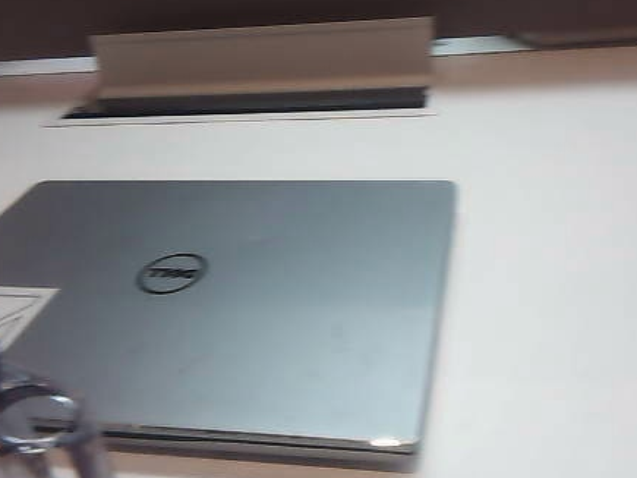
Compute the norm of the vector from the point at (519,41) to the point at (158,348). Use inches. Number only. Answer: 21.7
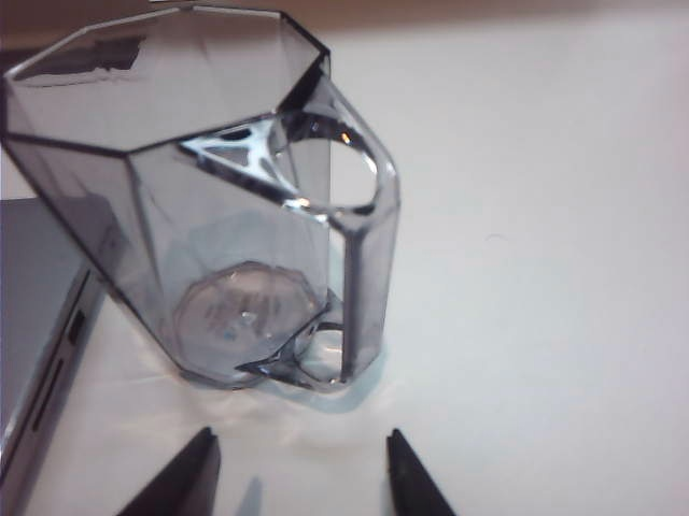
Compute the norm of the vector from the point at (192,469) to the point at (108,218). Use inches. Number only. Answer: 2.4
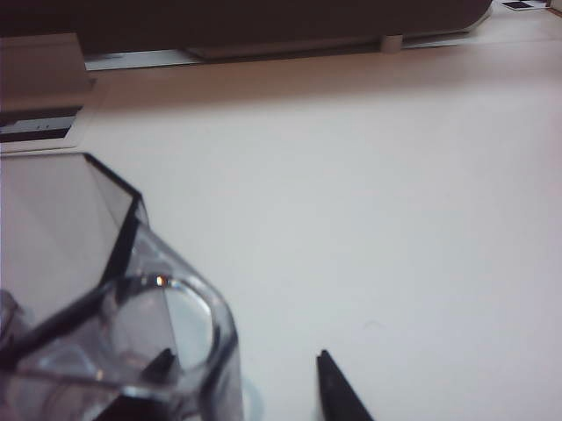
Compute the norm of the vector from the point at (247,174) to the point at (356,377). Use inches. Number only. Answer: 6.3
